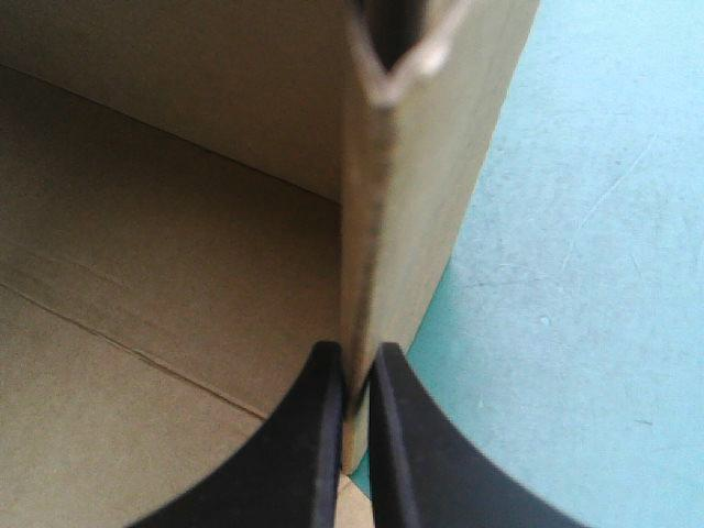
The nearer to the camera, of the spot at pixel (86,200) and the spot at pixel (228,397), is the spot at pixel (228,397).
The real-world distance between the spot at pixel (228,397) and the spot at pixel (86,200) is approximately 134 mm.
In this image, the depth of the spot at pixel (620,180) is roughly 251 mm.
The spot at pixel (209,187) lies at roughly 278 mm from the camera.
Comparing how far the spot at pixel (66,440) and the spot at pixel (133,263) are from the camera, the nearer is the spot at pixel (66,440).
The z-distance from the camera to the spot at pixel (190,195) is 276 mm.
A straight line from the spot at pixel (620,180) to the spot at pixel (66,440) would be 263 mm long.
